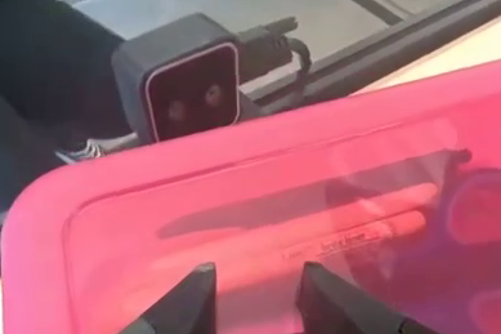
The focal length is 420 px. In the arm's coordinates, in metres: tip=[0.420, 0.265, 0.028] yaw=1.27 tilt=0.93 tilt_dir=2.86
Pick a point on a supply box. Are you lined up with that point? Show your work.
Supply box: at (349, 225)
Where the gripper would land if it went straight down: (255, 324)
Error right in the picture: about 0.034 m
Error up in the picture: about 0.036 m
Picture right, in the arm's axes = (cos(yaw), sin(yaw)) = (cos(1.27), sin(1.27)) = (0.296, 0.955)
Picture up, in the arm's axes = (-sin(yaw), cos(yaw)) = (-0.955, 0.296)
Move = error right * picture right + error up * picture up = 0.034 * (0.296, 0.955) + 0.036 * (-0.955, 0.296) = (-0.024, 0.043) m
Target = tip + move = (0.420, 0.265) + (-0.024, 0.043) = (0.396, 0.308) m
Distance to move = sqrt((-0.024)^2 + 0.043^2) = 0.049 m
Lined up (within 0.02 m)? 0.049 >= 0.02, so no
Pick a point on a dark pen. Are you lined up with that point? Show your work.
Dark pen: at (233, 225)
Where the gripper would land if it went straight down: (255, 324)
Error right in the picture: about -0.007 m
Error up in the picture: about 0.031 m
Picture right, in the arm's axes = (cos(yaw), sin(yaw)) = (cos(1.27), sin(1.27)) = (0.296, 0.955)
Picture up, in the arm's axes = (-sin(yaw), cos(yaw)) = (-0.955, 0.296)
Move = error right * picture right + error up * picture up = -0.007 * (0.296, 0.955) + 0.031 * (-0.955, 0.296) = (-0.032, 0.002) m
Target = tip + move = (0.420, 0.265) + (-0.032, 0.002) = (0.388, 0.267) m
Distance to move = sqrt((-0.032)^2 + 0.002^2) = 0.032 m
Lined up (within 0.02 m)? 0.032 >= 0.02, so no
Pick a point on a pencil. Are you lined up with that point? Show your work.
Pencil: at (323, 237)
Where the gripper would land if it went straight down: (255, 324)
Error right in the picture: about 0.024 m
Error up in the picture: about 0.030 m
Picture right, in the arm's axes = (cos(yaw), sin(yaw)) = (cos(1.27), sin(1.27)) = (0.296, 0.955)
Picture up, in the arm's axes = (-sin(yaw), cos(yaw)) = (-0.955, 0.296)
Move = error right * picture right + error up * picture up = 0.024 * (0.296, 0.955) + 0.030 * (-0.955, 0.296) = (-0.022, 0.032) m
Target = tip + move = (0.420, 0.265) + (-0.022, 0.032) = (0.398, 0.297) m
Distance to move = sqrt((-0.022)^2 + 0.032^2) = 0.039 m
Lined up (within 0.02 m)? 0.039 >= 0.02, so no
